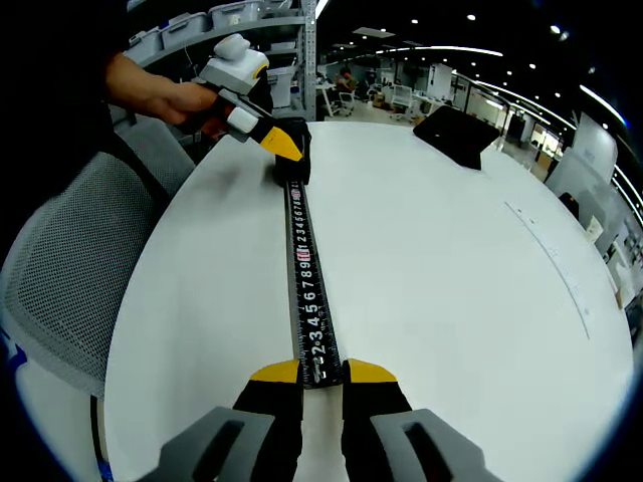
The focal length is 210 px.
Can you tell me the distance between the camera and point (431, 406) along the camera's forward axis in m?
0.103

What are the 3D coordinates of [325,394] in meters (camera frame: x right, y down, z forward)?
(0.000, 0.084, 0.109)

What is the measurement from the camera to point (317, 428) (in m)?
0.096

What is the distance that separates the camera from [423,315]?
0.489 feet

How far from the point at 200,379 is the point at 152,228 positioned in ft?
0.742

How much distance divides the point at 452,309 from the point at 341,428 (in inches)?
4.97

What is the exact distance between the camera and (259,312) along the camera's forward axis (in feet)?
0.486

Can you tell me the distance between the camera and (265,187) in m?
0.261

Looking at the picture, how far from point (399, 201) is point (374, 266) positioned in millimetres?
115

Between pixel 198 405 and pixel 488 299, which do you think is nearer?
pixel 198 405

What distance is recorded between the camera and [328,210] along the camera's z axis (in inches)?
9.03

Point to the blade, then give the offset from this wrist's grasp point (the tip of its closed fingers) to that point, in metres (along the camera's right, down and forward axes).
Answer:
(303, 291), offset (-0.018, -0.036, 0.021)

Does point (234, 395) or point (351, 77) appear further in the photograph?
point (351, 77)

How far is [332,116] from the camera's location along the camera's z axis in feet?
10.116

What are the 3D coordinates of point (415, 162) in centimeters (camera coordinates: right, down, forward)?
(16.8, -17.2, 34.3)

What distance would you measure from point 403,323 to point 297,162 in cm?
21.3

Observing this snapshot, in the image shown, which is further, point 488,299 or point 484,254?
point 484,254

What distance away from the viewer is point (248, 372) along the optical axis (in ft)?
0.388
